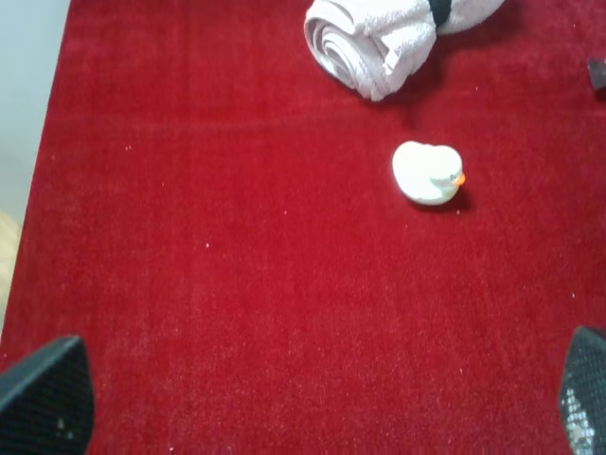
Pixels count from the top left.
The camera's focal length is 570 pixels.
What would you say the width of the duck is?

48 mm

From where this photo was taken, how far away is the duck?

396 mm

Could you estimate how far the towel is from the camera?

414 mm

